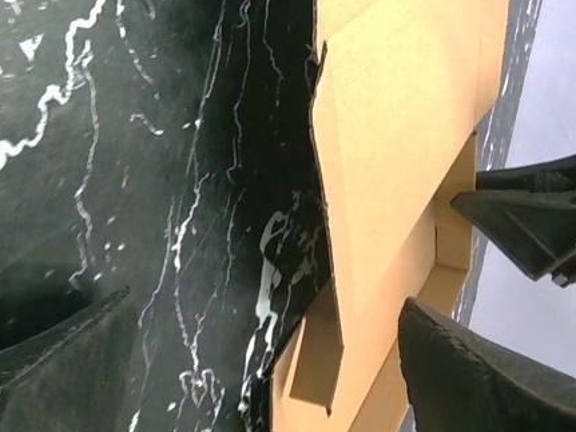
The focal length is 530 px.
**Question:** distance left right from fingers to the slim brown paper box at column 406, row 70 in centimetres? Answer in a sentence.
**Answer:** The side offset from the fingertips to the slim brown paper box works out to 5.6 cm right.

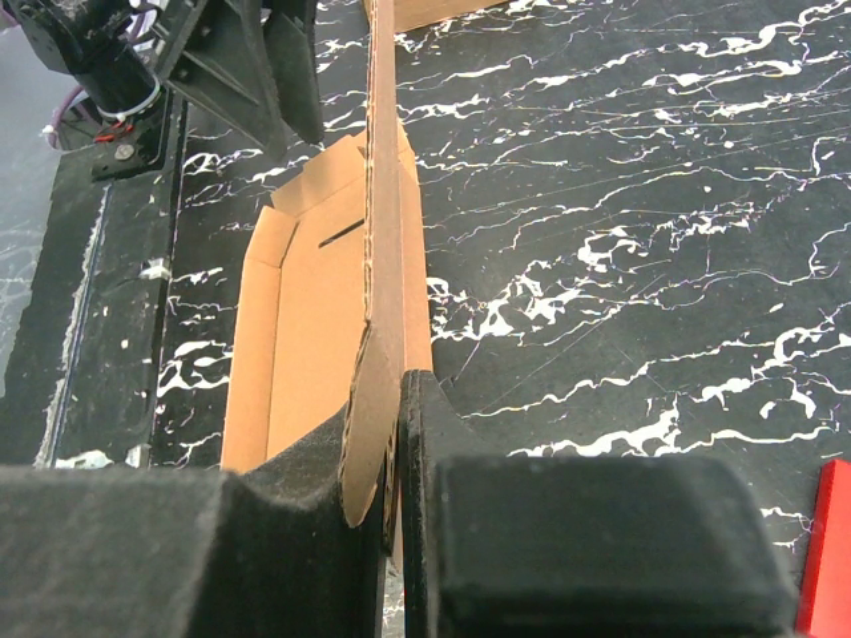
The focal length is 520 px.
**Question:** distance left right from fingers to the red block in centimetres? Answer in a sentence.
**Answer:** The side offset from the fingertips to the red block works out to 2.9 cm right.

